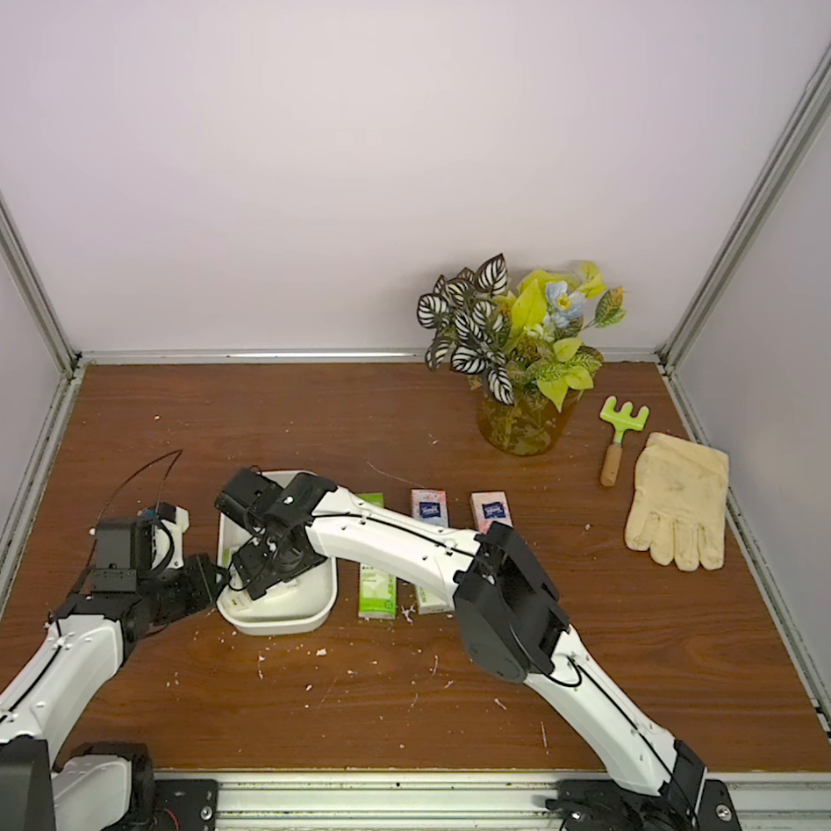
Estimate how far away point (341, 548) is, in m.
0.665
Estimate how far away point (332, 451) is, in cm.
110.3
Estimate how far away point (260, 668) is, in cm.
86.2
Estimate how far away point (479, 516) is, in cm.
98.3
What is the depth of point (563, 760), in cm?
78.8
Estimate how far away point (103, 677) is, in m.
0.589
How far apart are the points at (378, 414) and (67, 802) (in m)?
0.759
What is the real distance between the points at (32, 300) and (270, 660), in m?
0.748
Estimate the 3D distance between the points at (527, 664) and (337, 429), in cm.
60.9
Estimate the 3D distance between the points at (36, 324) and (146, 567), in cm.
64.5
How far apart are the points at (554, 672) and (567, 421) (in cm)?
56.8
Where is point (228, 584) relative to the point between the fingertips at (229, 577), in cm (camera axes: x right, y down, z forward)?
0.2, 0.4, -2.3
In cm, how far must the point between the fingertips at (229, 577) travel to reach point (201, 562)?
10.6
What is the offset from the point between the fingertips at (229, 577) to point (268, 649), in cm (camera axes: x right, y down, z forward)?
5.4, 9.8, -0.6
